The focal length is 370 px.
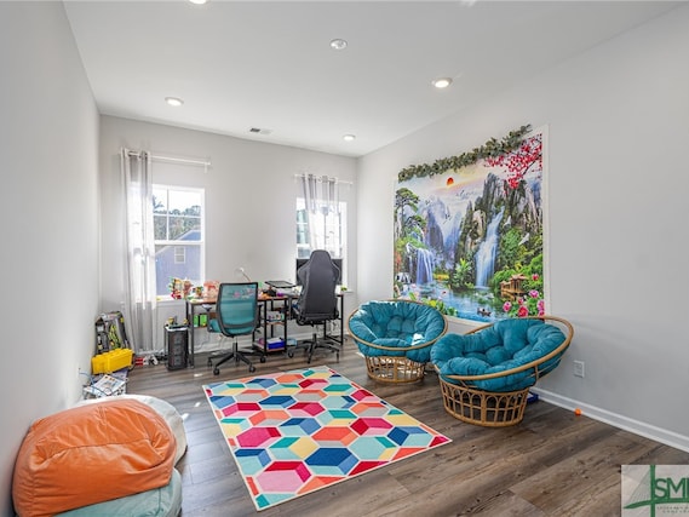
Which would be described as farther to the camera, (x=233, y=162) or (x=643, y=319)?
(x=233, y=162)

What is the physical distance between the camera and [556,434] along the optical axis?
8.42 feet

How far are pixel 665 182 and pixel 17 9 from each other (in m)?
3.76

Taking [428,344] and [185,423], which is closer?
[185,423]

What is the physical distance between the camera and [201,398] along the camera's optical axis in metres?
3.32

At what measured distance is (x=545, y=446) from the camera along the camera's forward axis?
2406 millimetres

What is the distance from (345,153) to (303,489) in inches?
187

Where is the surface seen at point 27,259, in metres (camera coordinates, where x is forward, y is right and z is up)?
(1.83, -1.53, -0.01)

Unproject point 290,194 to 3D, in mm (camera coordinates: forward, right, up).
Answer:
(5426, -793, 945)

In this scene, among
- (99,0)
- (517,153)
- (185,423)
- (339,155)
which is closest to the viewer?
(99,0)

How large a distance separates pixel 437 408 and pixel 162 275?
12.1 ft

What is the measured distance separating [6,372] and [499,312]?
11.5 ft

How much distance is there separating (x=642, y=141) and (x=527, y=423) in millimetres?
2224

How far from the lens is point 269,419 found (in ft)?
9.37

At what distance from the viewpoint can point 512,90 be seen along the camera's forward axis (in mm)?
3427

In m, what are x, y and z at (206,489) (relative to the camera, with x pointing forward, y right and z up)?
(2.04, -0.75, -1.26)

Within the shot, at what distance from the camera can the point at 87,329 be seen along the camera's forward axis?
344cm

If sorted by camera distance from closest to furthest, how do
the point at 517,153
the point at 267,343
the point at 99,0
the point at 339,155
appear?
1. the point at 99,0
2. the point at 517,153
3. the point at 267,343
4. the point at 339,155

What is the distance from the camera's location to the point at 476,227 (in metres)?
3.78

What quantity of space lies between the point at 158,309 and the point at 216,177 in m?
1.84

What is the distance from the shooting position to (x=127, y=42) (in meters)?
2.88

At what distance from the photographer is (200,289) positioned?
464 cm
